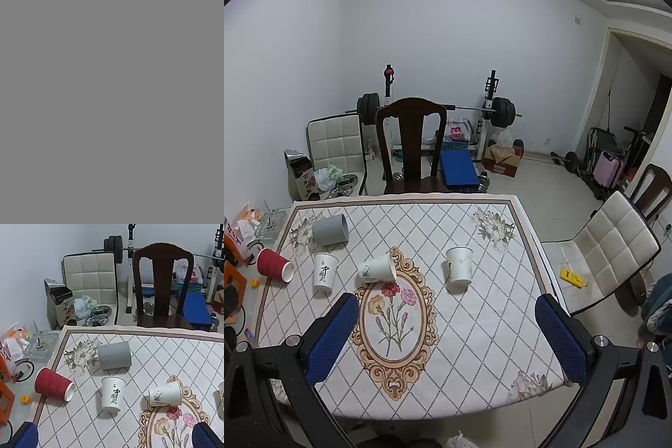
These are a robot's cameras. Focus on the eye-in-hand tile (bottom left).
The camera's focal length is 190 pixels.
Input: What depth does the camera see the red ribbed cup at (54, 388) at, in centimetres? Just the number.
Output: 51.1
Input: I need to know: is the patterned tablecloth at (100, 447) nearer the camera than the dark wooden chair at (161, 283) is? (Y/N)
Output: Y
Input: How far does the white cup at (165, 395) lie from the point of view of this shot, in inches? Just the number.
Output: 18.7
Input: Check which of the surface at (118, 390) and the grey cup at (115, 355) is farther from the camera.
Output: grey cup at (115, 355)
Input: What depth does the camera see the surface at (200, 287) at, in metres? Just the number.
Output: 1.909
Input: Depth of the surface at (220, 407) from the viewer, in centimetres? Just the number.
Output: 47.8
